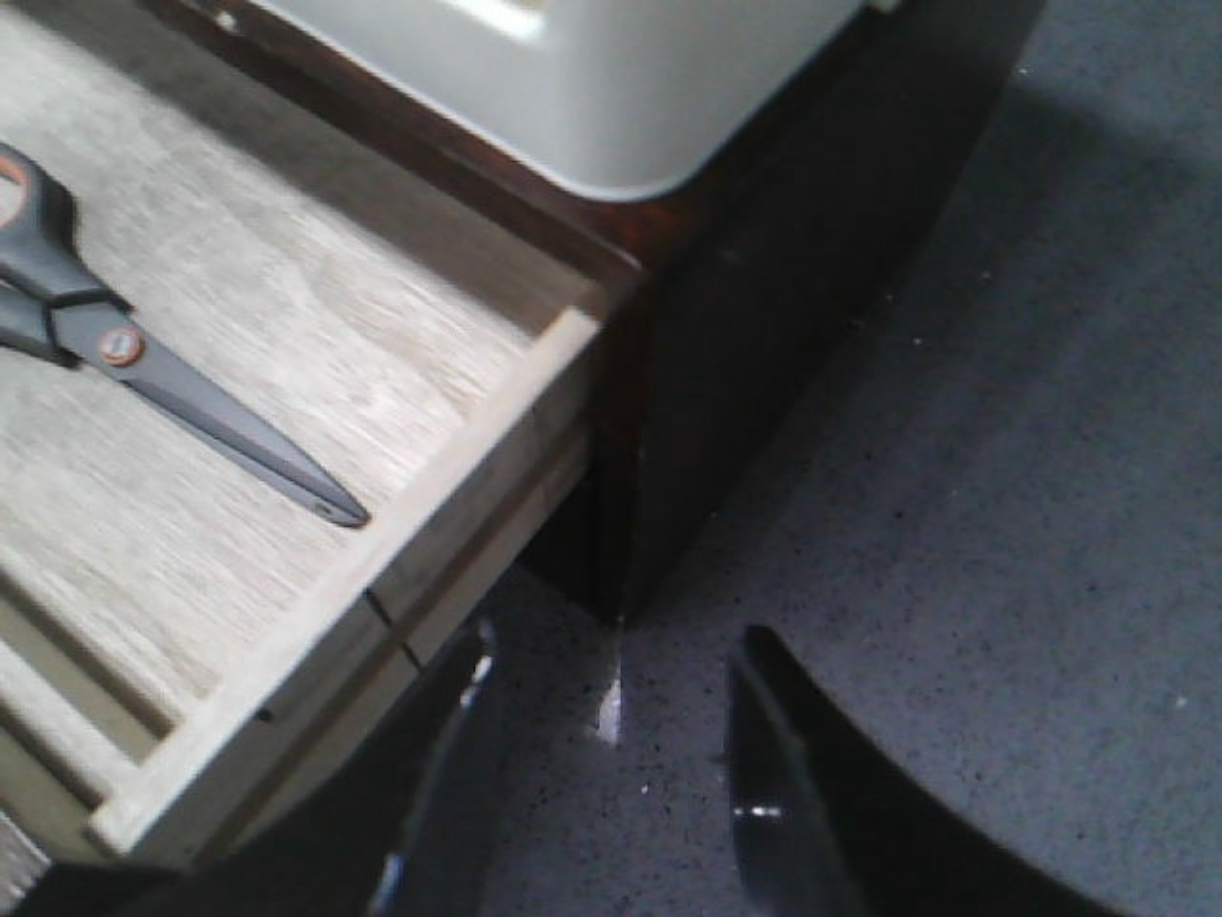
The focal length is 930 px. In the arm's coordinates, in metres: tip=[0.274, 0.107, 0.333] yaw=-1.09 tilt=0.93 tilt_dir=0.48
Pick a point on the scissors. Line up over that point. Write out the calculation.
Scissors: at (62, 316)
Spot straight below the gripper: (631, 904)
Gap right in the picture: about -0.144 m
Gap up in the picture: about 0.130 m
Picture right, in the arm's axes = (cos(yaw), sin(yaw)) = (cos(-1.09), sin(-1.09)) = (0.462, -0.887)
Picture up, in the arm's axes = (-sin(yaw), cos(yaw)) = (0.887, 0.462)
Move = gap right * picture right + gap up * picture up = -0.144 * (0.462, -0.887) + 0.130 * (0.887, 0.462) = (0.049, 0.188) m
Target = tip + move = (0.274, 0.107) + (0.049, 0.188) = (0.323, 0.295) m
Length of the move = sqrt(0.049^2 + 0.188^2) = 0.194 m
Lined up already (within 0.02 m)? 0.194 >= 0.02, so no
